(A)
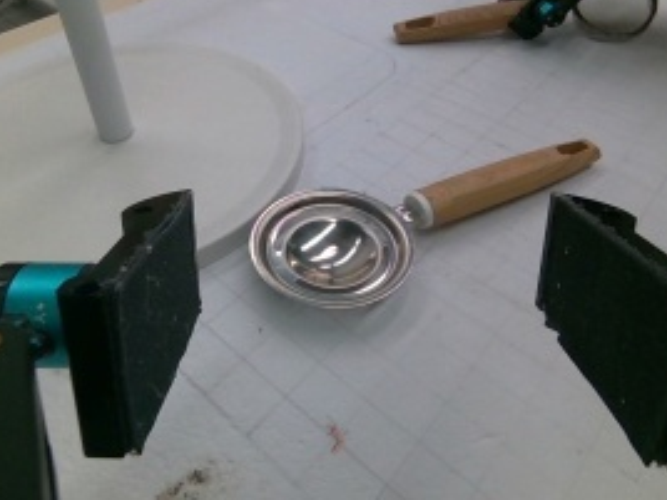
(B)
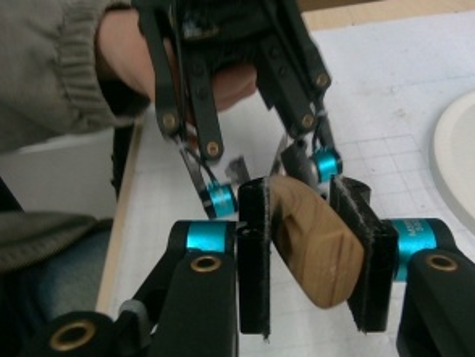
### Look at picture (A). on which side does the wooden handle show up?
Right.

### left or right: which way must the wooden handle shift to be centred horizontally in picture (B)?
Left.

